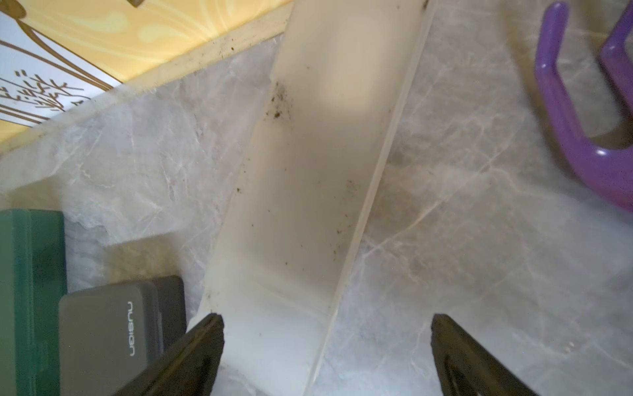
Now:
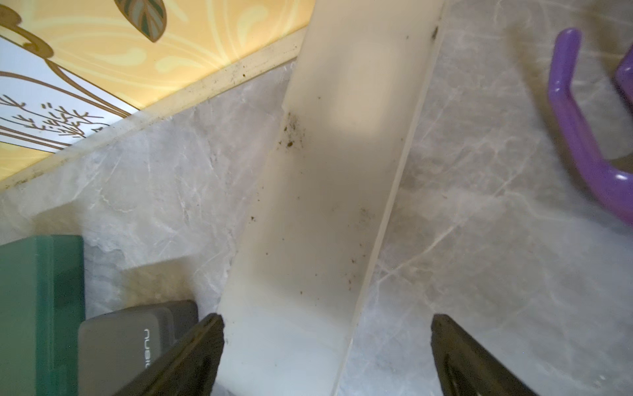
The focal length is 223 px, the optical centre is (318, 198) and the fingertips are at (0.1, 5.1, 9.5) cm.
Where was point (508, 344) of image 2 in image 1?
[486, 314]
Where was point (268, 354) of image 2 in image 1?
[253, 326]
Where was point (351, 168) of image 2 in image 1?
[339, 141]
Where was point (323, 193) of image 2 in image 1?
[310, 165]
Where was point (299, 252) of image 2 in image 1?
[285, 224]
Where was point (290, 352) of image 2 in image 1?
[275, 323]
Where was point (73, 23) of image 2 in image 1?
out of view
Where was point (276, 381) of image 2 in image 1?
[260, 351]
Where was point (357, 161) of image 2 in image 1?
[345, 134]
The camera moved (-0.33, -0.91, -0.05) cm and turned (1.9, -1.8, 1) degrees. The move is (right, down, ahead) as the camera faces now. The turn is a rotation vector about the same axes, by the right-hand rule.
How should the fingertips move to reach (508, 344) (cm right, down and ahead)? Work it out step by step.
In image 1: (486, 314)
Lens distortion: small, but non-square pixels can throw off triangulation
Depth: about 10.5 cm
Right of the camera: about 9.0 cm
Down from the camera: about 6.4 cm
Offset = (right, down, depth) - fingertips = (9.0, 6.4, 10.5) - (0.1, 5.1, 9.5) = (8.9, 1.3, 1.0) cm
Between the fingers? no
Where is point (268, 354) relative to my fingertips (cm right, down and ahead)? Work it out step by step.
In image 1: (253, 326)
Lens distortion: small, but non-square pixels can throw off triangulation
Depth: about 11.3 cm
Right of the camera: about -2.6 cm
Down from the camera: about 7.4 cm
Offset = (right, down, depth) - fingertips = (-2.6, 7.4, 11.3) - (0.1, 5.1, 9.5) = (-2.7, 2.3, 1.8) cm
Between the fingers? no
